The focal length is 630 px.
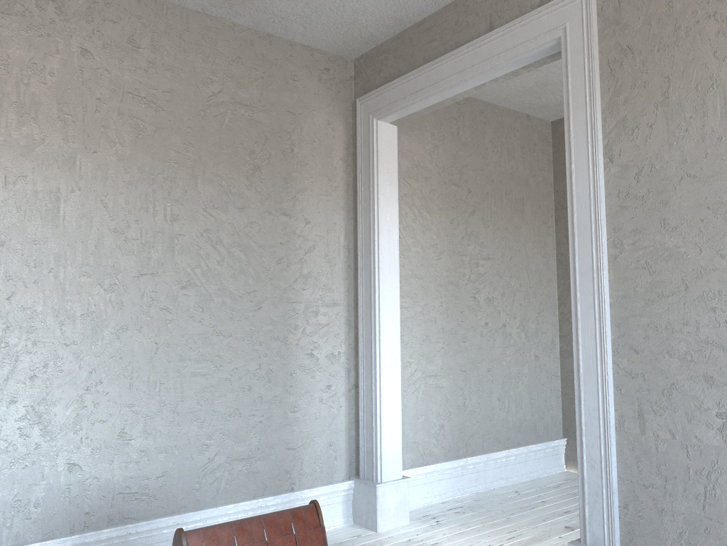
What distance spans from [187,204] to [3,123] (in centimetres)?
100

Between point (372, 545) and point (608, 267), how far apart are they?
7.32ft

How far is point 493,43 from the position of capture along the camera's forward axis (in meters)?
3.52

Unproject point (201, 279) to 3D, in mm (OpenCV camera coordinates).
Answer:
(-1138, 41, 3792)

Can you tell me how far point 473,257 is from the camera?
529cm

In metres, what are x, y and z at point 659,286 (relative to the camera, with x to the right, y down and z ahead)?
(1.17, 0.06, 2.73)

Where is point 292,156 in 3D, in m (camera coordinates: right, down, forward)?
(-0.67, -0.78, 4.25)

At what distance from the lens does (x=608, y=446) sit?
2.85 meters

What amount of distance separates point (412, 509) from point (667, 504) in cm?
232

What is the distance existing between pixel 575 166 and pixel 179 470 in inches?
108

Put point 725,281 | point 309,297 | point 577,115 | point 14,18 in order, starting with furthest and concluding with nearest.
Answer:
1. point 309,297
2. point 14,18
3. point 577,115
4. point 725,281

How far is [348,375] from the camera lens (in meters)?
4.40

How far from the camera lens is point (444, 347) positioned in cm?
500

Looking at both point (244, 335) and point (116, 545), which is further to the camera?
point (244, 335)

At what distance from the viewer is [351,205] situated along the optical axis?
4.53 meters

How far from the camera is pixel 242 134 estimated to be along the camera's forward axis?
4034 millimetres

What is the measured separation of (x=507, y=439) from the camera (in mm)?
5376

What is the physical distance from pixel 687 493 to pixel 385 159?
2.78 metres

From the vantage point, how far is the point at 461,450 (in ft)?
16.5

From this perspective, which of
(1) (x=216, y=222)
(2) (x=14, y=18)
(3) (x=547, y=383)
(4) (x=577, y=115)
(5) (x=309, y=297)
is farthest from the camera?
(3) (x=547, y=383)

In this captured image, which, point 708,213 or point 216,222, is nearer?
point 708,213

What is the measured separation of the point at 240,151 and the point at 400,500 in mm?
2525
